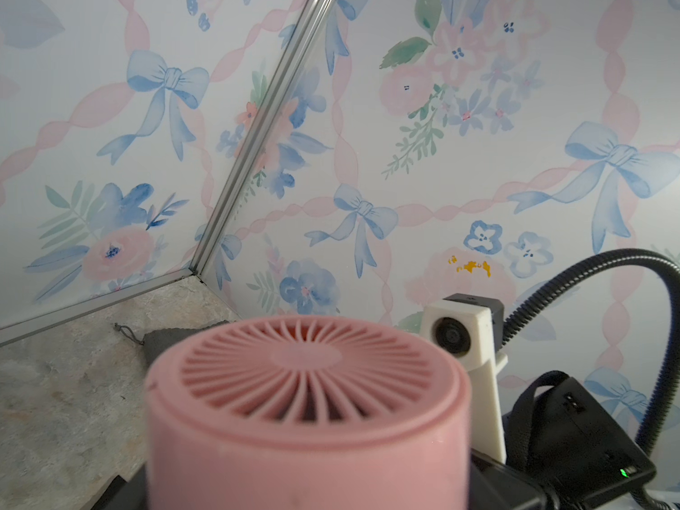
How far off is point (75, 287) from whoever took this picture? ~47.0 cm.
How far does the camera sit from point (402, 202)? ~61.6 cm.
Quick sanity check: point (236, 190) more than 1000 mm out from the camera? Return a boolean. False
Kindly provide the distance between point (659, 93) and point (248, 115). ~65.4 cm.
